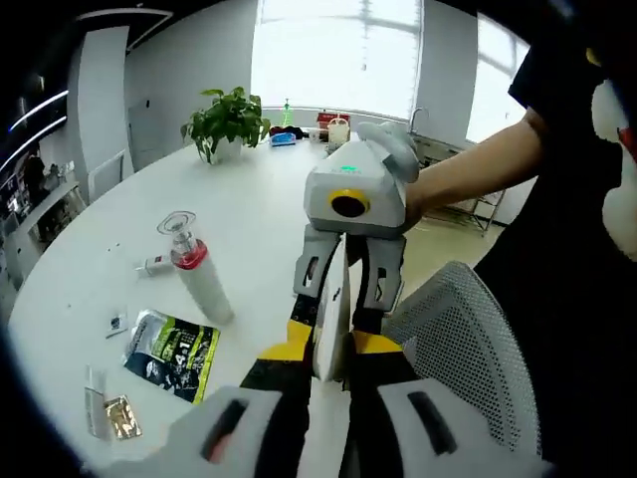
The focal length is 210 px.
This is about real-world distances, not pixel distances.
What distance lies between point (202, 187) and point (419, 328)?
0.702 meters

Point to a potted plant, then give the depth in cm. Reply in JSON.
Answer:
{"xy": [226, 121], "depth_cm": 66.0}

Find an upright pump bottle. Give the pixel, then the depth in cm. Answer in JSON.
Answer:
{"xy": [196, 272], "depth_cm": 19.4}

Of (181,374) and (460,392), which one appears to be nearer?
(460,392)

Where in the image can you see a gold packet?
(124, 419)

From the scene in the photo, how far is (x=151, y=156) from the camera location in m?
2.316

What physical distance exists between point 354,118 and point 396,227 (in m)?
2.161

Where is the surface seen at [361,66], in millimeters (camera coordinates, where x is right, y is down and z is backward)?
(395, -1749, -1582)

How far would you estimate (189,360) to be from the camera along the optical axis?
7.92 inches

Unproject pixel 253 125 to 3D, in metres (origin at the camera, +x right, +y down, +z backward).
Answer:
(-0.278, -0.446, -0.719)

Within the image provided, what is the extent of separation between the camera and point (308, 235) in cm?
18.7

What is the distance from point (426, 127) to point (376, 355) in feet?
7.633

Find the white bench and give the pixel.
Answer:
[120,250]

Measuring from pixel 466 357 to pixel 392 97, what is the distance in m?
2.319

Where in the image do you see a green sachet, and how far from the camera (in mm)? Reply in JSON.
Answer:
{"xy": [176, 344], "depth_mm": 214}

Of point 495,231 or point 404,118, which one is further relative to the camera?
point 495,231

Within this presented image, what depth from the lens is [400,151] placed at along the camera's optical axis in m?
0.130

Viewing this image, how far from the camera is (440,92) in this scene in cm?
151.5

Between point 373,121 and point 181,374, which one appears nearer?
point 181,374

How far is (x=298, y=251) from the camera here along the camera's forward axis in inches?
15.75

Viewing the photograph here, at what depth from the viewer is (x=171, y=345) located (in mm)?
210

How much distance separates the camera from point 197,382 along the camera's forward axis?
182 millimetres
